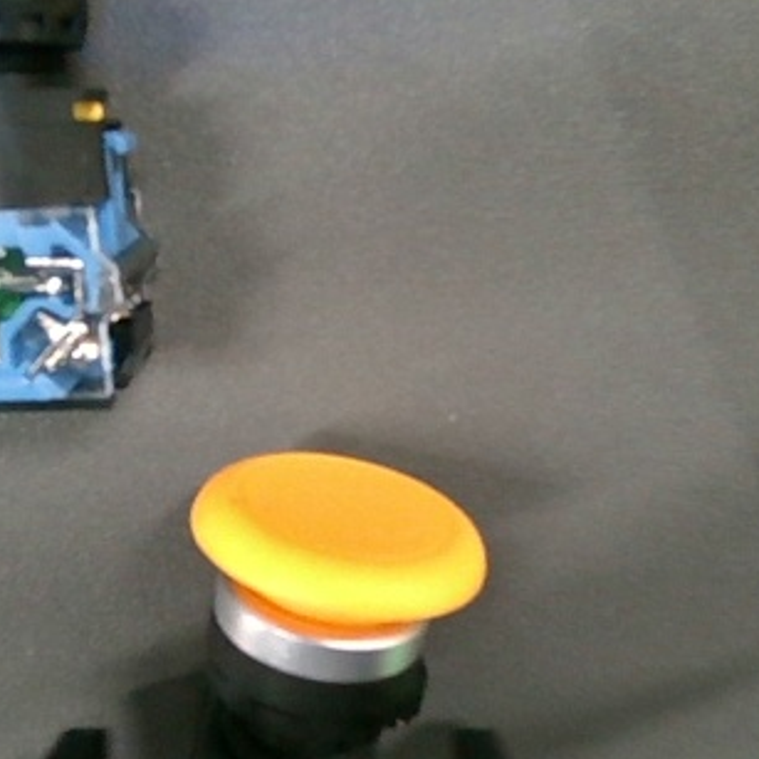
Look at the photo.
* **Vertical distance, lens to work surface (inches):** 5.7
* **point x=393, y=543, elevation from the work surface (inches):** 1.1
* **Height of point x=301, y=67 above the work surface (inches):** 0.0
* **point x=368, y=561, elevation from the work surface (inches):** 1.3
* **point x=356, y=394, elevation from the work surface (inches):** 0.0
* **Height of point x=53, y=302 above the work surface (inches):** 1.0
